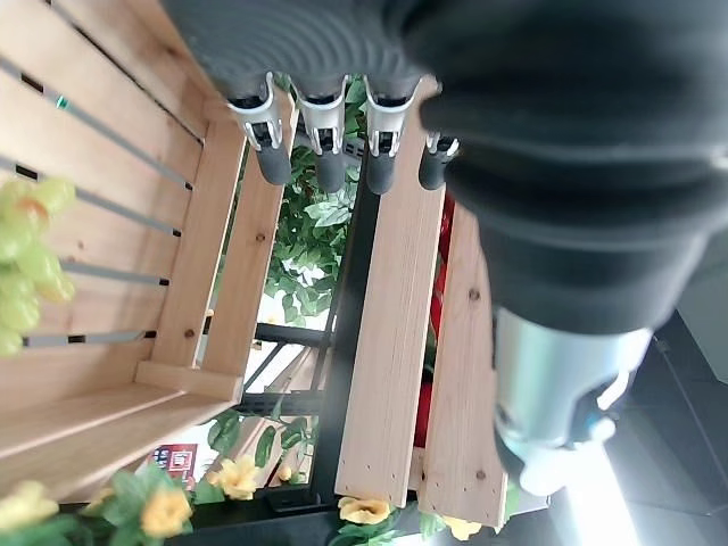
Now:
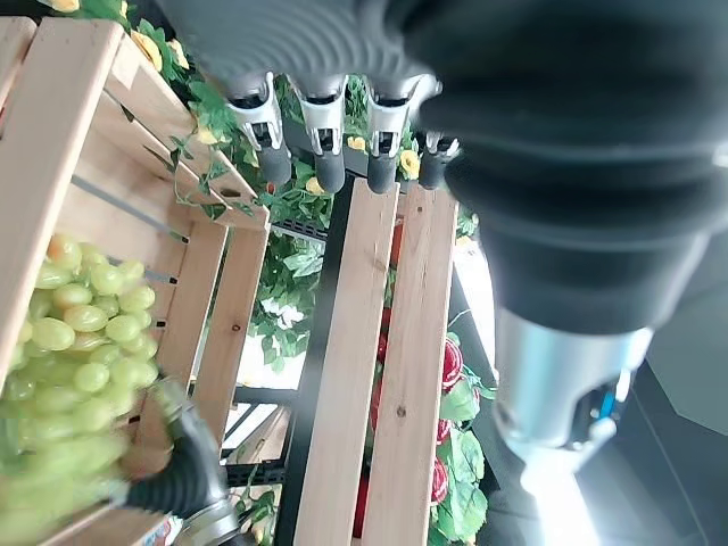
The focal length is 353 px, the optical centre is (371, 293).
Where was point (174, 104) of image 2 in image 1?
out of view
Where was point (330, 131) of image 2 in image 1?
on the gripper
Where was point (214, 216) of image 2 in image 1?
hidden
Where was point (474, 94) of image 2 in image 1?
on the gripper
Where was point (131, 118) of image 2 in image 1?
out of view
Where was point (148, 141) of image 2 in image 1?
out of view
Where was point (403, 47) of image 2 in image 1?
on the gripper
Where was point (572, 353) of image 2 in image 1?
on the gripper
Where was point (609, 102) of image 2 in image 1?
on the gripper
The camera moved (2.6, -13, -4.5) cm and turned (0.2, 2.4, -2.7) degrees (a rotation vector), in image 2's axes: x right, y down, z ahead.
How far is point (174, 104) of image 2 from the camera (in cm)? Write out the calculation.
Match in image 1: out of view, so can't triangulate
Depth ≈ 27.8 cm
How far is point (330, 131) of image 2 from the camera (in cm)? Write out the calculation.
Match in image 1: it moves with the camera, so can't triangulate
Depth ≈ 14.0 cm
